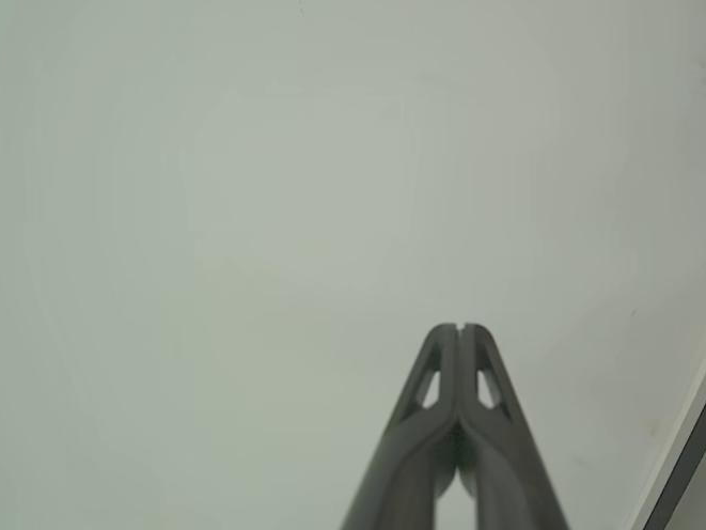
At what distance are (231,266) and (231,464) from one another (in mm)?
319

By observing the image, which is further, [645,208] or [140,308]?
[140,308]

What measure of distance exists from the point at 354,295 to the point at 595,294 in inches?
11.52

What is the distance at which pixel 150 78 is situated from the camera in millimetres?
565

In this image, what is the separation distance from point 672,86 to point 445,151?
23.9cm

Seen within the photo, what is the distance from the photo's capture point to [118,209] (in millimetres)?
630

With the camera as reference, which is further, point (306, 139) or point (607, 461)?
point (607, 461)

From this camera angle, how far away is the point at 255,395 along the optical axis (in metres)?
0.719

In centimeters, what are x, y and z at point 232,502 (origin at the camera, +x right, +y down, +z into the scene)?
(-18.3, 36.3, 81.6)

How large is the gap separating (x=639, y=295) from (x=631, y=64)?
265mm

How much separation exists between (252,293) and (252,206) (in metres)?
0.108

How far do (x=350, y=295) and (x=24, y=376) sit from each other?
0.444 metres

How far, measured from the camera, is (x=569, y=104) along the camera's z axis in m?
0.505

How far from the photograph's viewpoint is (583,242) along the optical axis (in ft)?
1.842

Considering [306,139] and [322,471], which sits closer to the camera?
[306,139]

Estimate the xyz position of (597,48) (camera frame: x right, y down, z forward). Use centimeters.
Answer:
(23.4, -21.2, 48.0)

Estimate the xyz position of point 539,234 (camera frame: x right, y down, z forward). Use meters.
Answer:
(0.209, -0.036, 0.566)

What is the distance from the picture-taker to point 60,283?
0.679 m

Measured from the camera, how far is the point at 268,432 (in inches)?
29.31

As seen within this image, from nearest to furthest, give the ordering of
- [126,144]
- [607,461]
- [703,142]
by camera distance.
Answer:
[703,142]
[126,144]
[607,461]

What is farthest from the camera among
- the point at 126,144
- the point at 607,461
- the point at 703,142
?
the point at 607,461

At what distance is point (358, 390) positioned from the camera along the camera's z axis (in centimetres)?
69.4

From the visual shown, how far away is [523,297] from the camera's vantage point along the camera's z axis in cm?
60.2
